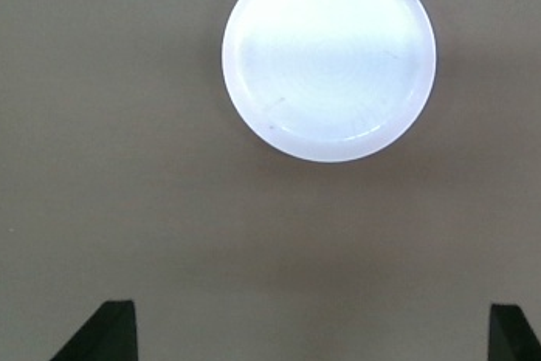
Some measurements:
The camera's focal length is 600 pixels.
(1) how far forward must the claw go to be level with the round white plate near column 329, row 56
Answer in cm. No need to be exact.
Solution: 37 centimetres or so.
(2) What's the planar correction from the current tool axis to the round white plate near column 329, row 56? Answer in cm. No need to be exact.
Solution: Shift 1 centimetre left and 6 centimetres up.
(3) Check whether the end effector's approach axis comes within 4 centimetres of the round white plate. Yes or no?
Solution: No.
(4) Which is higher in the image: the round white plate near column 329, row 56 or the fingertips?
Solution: In the image, the round white plate near column 329, row 56 appears higher than the fingertips.
